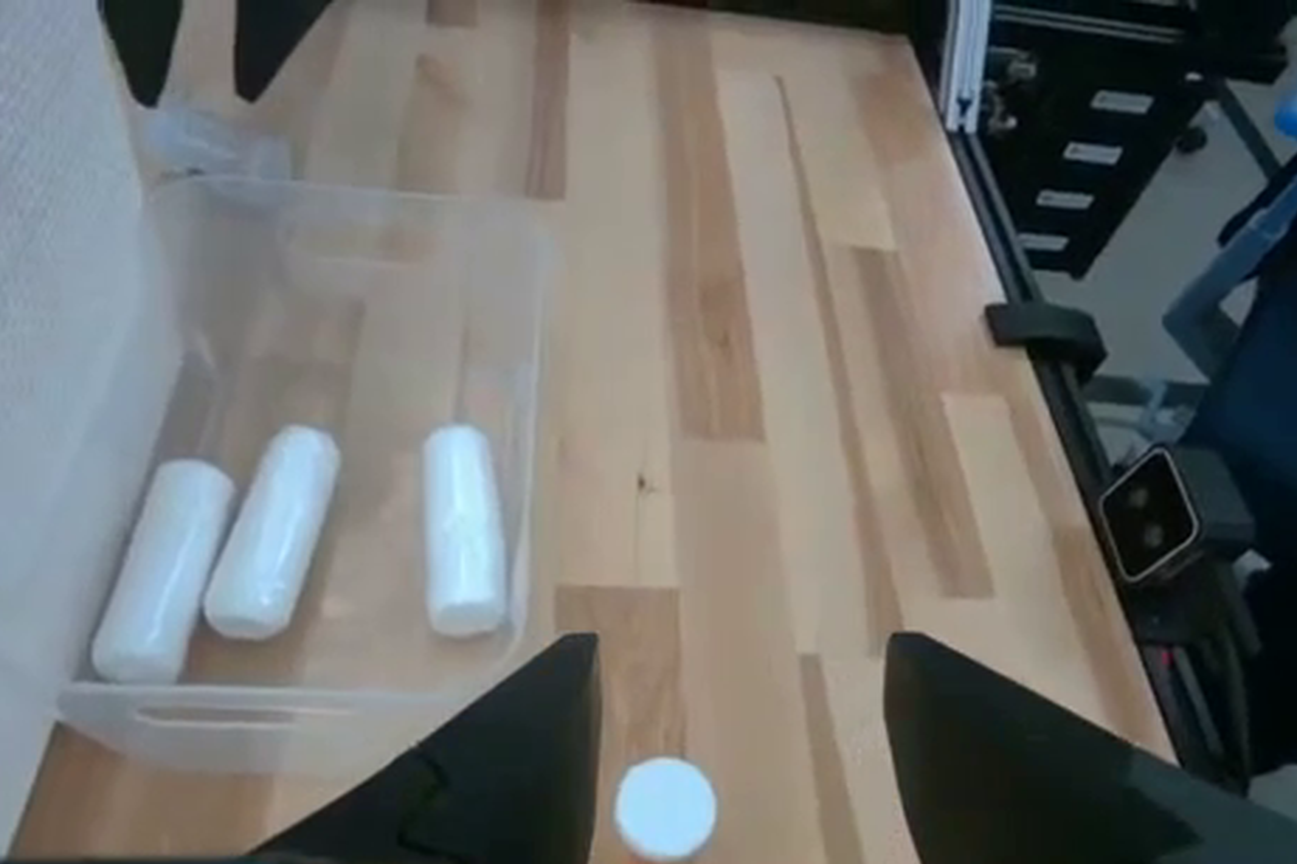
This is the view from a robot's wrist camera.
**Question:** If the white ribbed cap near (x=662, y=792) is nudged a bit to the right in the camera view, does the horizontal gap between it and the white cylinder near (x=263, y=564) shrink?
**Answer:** No

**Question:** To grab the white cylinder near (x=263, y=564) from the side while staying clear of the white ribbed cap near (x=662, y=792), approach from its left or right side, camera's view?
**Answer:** Left

